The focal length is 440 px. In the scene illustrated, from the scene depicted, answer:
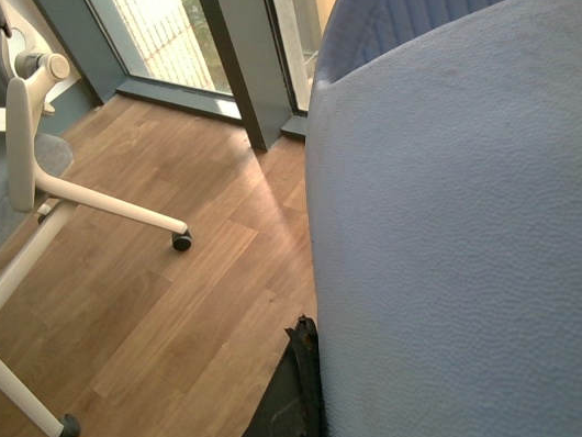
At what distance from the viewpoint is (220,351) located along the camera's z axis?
881 millimetres

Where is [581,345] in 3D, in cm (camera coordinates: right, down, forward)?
(4.1, 1.8, 6.2)

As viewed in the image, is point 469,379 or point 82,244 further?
point 82,244

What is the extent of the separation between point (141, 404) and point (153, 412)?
0.034 meters

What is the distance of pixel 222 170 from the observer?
50.68 inches

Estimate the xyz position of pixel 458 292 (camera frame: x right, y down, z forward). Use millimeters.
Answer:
(24, 11, 63)

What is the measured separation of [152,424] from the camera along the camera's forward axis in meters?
0.809

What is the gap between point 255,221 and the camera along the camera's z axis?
3.678ft

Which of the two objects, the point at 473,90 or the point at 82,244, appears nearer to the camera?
the point at 473,90

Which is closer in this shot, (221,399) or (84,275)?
(221,399)

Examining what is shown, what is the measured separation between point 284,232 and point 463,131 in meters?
1.016

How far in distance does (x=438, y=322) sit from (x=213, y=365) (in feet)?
2.844

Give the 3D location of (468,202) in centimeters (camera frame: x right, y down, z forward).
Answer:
(2.5, -0.2, 6.3)

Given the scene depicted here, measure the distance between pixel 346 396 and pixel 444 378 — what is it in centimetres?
1.6

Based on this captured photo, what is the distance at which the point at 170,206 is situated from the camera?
121.6 cm

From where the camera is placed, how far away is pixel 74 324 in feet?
3.301

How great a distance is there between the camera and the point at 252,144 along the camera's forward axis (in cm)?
133.8

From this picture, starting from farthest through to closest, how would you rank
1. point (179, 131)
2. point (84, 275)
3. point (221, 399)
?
point (179, 131) > point (84, 275) > point (221, 399)

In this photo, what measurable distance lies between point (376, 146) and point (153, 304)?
3.292ft

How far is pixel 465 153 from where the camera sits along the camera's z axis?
65 mm

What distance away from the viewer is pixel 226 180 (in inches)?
49.31

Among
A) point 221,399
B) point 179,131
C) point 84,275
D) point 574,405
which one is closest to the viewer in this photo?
point 574,405
